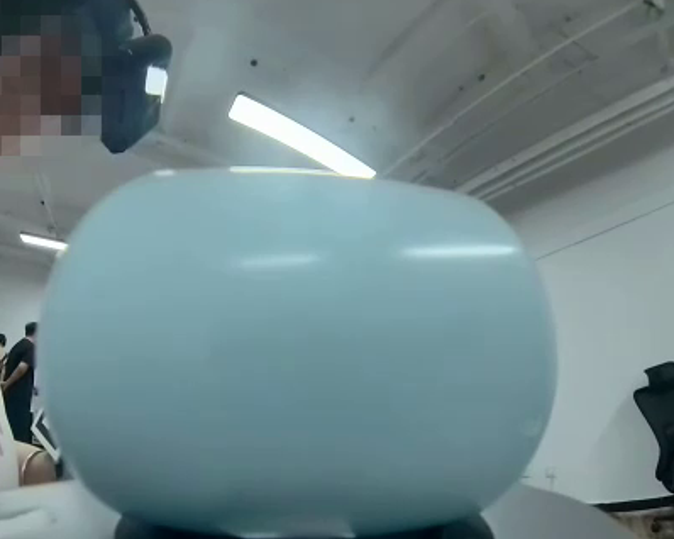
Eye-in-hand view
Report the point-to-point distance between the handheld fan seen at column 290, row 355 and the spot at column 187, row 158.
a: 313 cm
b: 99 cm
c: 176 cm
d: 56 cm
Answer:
a
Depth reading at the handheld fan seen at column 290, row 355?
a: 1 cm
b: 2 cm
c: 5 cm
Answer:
c
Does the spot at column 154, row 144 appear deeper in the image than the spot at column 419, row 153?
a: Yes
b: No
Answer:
b
